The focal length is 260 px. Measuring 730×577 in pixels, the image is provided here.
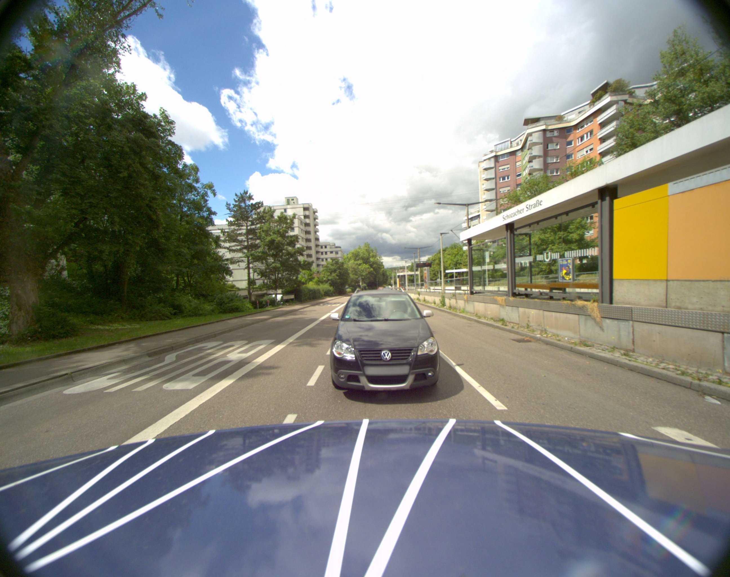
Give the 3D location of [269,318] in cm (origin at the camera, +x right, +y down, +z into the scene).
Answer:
(-556, 153, 1462)

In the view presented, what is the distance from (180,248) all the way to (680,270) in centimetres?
2240

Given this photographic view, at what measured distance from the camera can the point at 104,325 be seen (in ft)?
39.2

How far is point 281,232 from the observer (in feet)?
80.4

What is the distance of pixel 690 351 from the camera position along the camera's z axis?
12.7ft

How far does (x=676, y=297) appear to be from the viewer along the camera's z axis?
13.4ft

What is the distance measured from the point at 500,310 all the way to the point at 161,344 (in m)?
11.6

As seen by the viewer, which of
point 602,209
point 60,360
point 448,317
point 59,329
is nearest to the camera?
point 602,209

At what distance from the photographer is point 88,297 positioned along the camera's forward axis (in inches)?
552

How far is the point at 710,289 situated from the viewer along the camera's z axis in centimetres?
365

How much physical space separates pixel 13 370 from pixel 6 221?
524cm

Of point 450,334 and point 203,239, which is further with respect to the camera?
point 203,239

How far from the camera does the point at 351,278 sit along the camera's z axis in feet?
200

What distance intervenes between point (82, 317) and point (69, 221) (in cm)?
642

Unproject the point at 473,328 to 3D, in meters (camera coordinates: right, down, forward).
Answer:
(4.07, 1.39, 9.75)

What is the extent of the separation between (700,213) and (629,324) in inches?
80.3

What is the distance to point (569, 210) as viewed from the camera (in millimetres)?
6472

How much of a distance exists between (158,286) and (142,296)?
1458 mm

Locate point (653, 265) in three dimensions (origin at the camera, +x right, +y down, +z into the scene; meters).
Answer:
(4.90, -0.45, 4.38)

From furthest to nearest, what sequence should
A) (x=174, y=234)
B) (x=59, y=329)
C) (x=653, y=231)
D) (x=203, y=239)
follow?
1. (x=203, y=239)
2. (x=174, y=234)
3. (x=59, y=329)
4. (x=653, y=231)

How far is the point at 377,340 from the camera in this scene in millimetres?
3715

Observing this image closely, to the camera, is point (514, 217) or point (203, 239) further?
point (203, 239)

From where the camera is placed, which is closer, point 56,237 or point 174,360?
point 174,360
